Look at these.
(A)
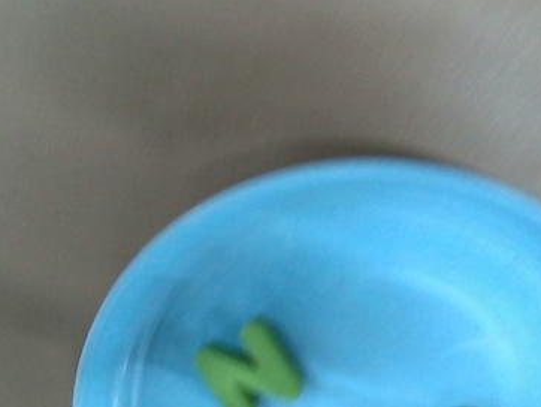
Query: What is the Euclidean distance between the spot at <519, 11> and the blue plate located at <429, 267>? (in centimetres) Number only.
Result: 8.1
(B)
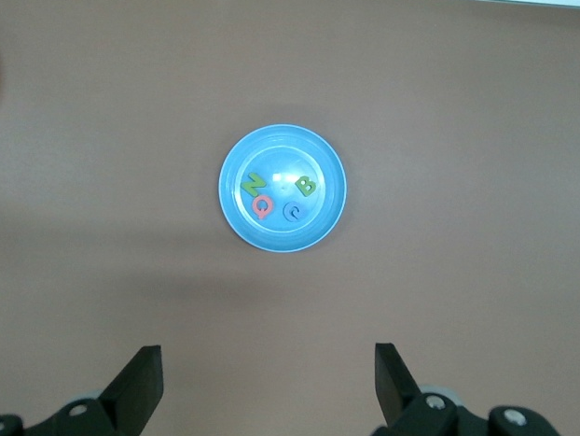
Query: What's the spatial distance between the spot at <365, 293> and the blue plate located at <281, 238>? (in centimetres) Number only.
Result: 16.5
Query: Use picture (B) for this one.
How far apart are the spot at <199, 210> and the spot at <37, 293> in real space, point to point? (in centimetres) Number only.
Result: 30.0
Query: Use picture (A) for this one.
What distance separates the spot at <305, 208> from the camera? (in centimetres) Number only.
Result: 17.3
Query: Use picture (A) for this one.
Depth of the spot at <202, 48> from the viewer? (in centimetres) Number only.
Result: 18.7
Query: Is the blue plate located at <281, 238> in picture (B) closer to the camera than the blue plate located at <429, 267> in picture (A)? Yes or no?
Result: no
